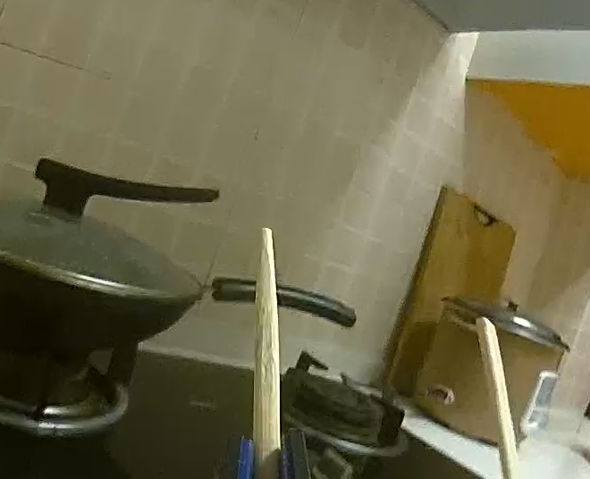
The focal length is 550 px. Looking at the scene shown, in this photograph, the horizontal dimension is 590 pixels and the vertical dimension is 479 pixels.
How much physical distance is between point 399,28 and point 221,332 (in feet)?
2.218

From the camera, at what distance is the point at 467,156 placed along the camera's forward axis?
1197 millimetres

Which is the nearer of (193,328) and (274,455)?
(274,455)

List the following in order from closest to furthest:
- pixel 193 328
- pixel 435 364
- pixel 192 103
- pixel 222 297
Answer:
pixel 222 297 → pixel 192 103 → pixel 193 328 → pixel 435 364

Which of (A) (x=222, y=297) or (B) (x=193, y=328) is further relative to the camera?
(B) (x=193, y=328)

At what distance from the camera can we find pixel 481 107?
1197mm

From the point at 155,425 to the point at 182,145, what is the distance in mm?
459

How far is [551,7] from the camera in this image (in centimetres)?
84.1

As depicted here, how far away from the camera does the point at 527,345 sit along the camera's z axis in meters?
0.904

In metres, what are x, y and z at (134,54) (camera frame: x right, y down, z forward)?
(-0.230, -0.278, 0.755)

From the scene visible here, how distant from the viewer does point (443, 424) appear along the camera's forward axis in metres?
0.945

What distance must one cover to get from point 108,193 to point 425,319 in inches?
32.33

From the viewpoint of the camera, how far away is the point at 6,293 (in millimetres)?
370

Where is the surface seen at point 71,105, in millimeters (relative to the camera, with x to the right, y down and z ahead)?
(-311, -197, 719)

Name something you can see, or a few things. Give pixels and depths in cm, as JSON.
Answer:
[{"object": "single chopstick", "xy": [267, 350], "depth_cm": 14.4}]

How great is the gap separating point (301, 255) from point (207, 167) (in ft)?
0.809

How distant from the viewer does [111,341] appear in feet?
1.488

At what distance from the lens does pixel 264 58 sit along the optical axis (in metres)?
0.876
